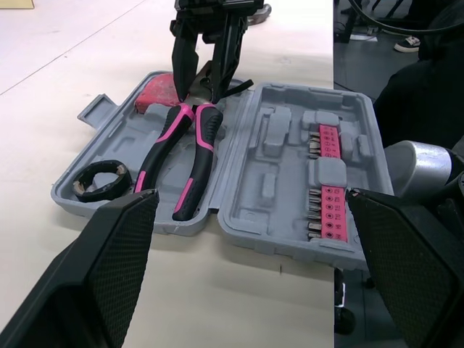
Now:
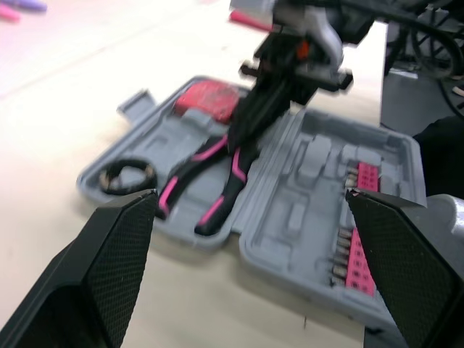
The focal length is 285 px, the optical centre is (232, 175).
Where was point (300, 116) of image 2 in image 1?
[258, 91]
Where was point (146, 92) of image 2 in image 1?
[103, 97]
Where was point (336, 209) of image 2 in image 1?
[305, 172]
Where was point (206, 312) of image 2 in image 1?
[199, 287]
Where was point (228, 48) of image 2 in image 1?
hidden
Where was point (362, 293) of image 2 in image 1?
[336, 240]
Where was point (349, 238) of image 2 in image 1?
[319, 194]
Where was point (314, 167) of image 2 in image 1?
[278, 137]
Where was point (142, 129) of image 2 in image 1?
[106, 132]
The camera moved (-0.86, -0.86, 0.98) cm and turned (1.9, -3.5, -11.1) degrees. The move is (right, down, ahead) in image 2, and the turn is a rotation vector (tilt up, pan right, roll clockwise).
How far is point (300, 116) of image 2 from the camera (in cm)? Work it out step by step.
Same point in image 1: (258, 91)
Lens distortion: small
Without the rotation = (258, 91) rotated by (-1.9, 3.5, 11.1) degrees = (290, 109)
Disparity in x = 290 - 300 = -10 px
Pixels from centre = 290 - 232 = 58 px
Depth = (focal length * move right - pixels from centre * move ahead) / disparity = (285 * (-0.86) - 58 * 0.98) / (-10) = (-245.1 - 56.84) / (-10) = -301.94 / (-10) = 30.2 cm
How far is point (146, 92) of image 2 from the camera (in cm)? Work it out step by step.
Same point in image 1: (103, 97)
Lens distortion: small
Without the rotation = (103, 97) rotated by (-1.9, 3.5, 11.1) degrees = (140, 88)
Disparity in x = 140 - 146 = -6 px, too small to triangulate
Depth by eye ~ 27.2 cm
